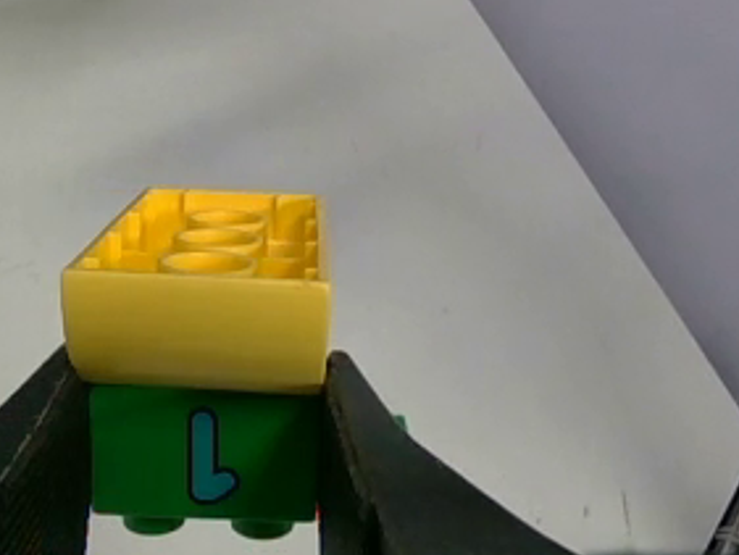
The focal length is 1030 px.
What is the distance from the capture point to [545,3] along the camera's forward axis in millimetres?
905

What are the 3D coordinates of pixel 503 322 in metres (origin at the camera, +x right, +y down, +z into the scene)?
(0.089, 0.030, 0.717)

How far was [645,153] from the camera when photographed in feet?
2.99

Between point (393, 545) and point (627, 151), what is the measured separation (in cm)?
87.6

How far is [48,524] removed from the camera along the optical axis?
106 millimetres

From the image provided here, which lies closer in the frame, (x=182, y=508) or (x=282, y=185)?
(x=182, y=508)

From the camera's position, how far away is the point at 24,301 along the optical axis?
45.7cm

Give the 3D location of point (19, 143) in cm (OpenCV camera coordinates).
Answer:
(-17.3, -6.6, 49.2)

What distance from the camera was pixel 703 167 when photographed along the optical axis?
89.3cm

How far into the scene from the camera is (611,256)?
86.8 cm

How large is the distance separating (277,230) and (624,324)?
709 mm

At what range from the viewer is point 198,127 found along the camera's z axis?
58.8 cm

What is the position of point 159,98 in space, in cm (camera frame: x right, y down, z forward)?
(-12.0, -10.2, 57.5)

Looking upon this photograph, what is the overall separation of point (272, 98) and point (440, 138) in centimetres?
16.3

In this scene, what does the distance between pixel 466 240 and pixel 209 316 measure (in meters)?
0.61

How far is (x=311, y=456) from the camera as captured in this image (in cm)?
13.3

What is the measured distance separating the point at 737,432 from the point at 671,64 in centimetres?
30.7

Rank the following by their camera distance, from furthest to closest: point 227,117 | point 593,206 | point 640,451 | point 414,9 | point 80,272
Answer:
point 593,206, point 414,9, point 640,451, point 227,117, point 80,272

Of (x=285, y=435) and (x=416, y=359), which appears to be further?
(x=416, y=359)

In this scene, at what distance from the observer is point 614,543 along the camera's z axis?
2.279 feet

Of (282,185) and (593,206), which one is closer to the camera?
(282,185)

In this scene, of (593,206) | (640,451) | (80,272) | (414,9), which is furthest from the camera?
(593,206)

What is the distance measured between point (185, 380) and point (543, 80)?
33.28 inches
